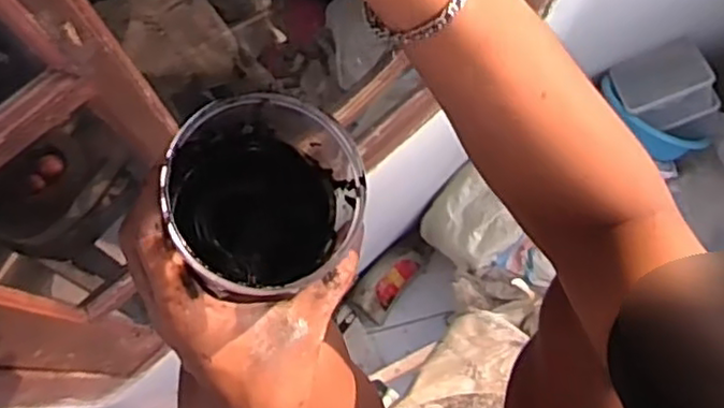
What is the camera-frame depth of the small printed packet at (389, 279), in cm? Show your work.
Edges: (422, 243), (367, 322)
True size across the view ~ 22.8 cm
Size in the image = sqrt((422 - 367)**2 + (322 - 243)**2) = 96 px
Focal length ~ 730 px
Depth = focal length * true size / size in the image = 730 * 22.8 / 96 = 173.4 cm
